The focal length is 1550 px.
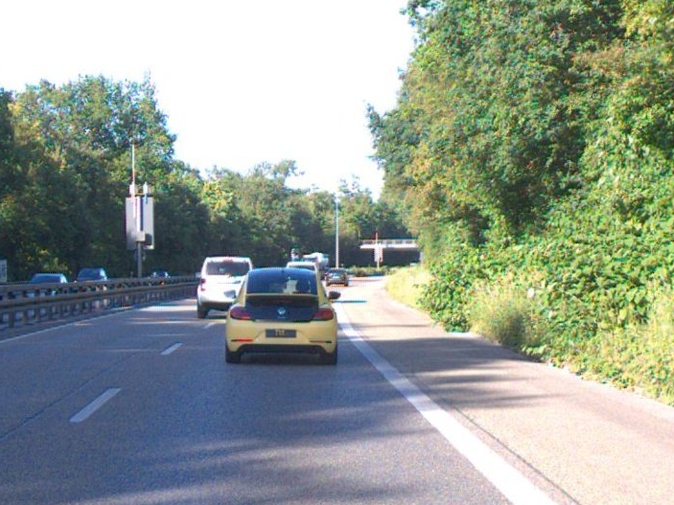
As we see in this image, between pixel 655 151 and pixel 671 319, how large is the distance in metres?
13.2

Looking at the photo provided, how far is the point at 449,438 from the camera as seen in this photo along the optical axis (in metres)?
13.9

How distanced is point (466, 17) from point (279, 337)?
2399 centimetres

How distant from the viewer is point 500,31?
4315cm

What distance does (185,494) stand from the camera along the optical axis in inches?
404

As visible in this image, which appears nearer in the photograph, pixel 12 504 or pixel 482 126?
pixel 12 504

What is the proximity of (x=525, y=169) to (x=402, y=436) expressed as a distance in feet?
128

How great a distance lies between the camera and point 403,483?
1109 centimetres

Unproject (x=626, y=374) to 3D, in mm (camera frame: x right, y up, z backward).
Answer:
(3886, -1564, -20893)

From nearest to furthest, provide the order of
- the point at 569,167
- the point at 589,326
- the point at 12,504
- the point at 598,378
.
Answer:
the point at 12,504
the point at 598,378
the point at 589,326
the point at 569,167

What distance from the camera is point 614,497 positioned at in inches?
413

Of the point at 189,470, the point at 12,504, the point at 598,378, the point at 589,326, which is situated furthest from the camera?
the point at 589,326

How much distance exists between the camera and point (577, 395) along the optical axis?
61.3 feet

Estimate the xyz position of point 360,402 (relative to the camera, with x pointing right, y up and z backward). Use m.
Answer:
(0.26, -1.60, -17.26)

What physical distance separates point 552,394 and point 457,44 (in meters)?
31.8

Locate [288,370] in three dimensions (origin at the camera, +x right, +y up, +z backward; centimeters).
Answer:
(-71, -163, -2236)

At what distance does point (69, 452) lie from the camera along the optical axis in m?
12.5

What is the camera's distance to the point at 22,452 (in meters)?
12.3

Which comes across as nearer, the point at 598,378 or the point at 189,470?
the point at 189,470

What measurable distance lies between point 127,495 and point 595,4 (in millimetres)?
37467

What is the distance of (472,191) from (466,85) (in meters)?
11.1

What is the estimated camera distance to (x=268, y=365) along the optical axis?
76.7 feet
